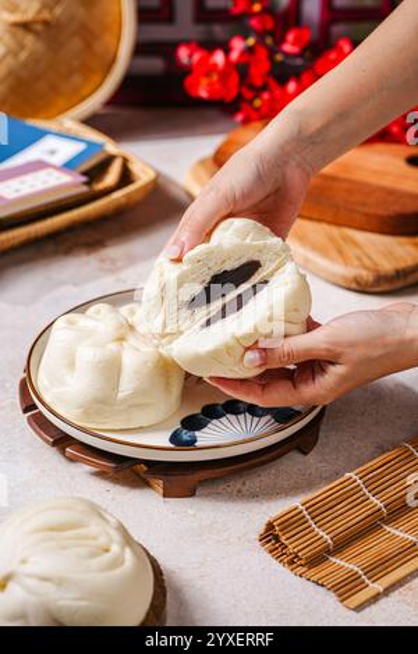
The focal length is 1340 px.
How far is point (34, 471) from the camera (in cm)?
93.8
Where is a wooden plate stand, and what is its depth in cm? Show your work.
Pixel: (156, 469)
Endpoints: (28, 425), (307, 452)
Size in pixels = sqrt((307 - 28)**2 + (452 - 425)**2) = 280 px
Actual size ~ 19.1 cm
Distance from the camera = focal length * actual size / size in pixels = 1340 * 19.1 / 280 = 91.4 cm
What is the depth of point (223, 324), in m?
0.904
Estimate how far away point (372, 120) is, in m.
1.061
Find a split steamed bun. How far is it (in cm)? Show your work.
Pixel: (226, 299)
Endpoints: (156, 341), (291, 260)
Size in pixels = sqrt((291 - 156)**2 + (341 - 260)**2) = 157 px
Actual size ~ 10.8 cm
Distance from the camera = focal length * actual size / size in pixels = 1340 * 10.8 / 157 = 92.2 cm
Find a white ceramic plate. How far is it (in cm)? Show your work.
Pixel: (186, 427)
Endpoints: (29, 386), (289, 436)
Size in pixels = sqrt((289 - 29)**2 + (436 - 386)**2) = 265 px
Actual size ~ 18.2 cm
Distance from the camera = focal length * actual size / size in pixels = 1340 * 18.2 / 265 = 92.0 cm
